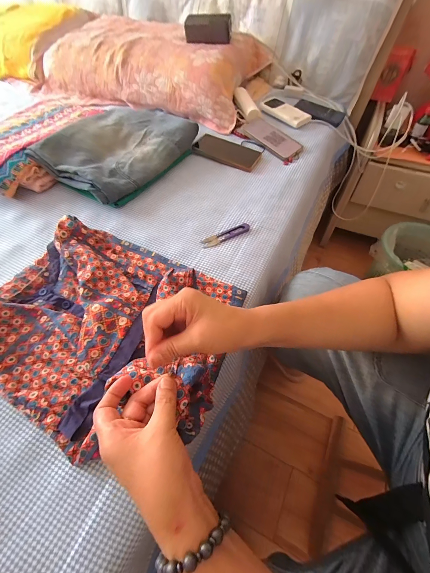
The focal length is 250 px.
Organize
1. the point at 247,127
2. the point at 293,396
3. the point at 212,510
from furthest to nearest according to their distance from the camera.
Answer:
the point at 293,396 → the point at 247,127 → the point at 212,510

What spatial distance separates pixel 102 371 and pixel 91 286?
0.448 feet

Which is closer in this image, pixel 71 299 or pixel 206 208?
pixel 71 299

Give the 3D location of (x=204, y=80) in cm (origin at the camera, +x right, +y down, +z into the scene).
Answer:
(-2.7, -54.3, 65.2)

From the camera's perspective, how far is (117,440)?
213 millimetres

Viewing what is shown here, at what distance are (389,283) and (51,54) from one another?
3.698 feet

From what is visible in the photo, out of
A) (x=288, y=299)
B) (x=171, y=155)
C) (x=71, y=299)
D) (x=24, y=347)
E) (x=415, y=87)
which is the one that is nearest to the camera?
(x=24, y=347)

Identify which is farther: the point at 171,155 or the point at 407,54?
the point at 407,54

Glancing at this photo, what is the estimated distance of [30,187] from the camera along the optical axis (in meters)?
0.527

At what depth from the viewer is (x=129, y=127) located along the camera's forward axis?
59.2 cm

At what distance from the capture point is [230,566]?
186 mm

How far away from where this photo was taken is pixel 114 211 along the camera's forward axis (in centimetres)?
51.7

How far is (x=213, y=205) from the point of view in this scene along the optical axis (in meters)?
0.531

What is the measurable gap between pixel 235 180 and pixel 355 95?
589 millimetres

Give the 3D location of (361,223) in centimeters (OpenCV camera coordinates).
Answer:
(56.7, -24.6, 96.1)

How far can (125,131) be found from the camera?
1.923 ft

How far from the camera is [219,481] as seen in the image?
1.606ft

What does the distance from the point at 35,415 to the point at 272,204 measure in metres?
0.530

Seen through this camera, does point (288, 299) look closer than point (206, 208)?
Yes

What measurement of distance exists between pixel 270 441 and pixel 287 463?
0.226 ft

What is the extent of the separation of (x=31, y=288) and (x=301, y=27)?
1.047 meters

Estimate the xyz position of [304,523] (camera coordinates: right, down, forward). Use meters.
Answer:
(0.226, 0.599, 0.624)

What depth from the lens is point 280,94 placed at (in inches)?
30.89
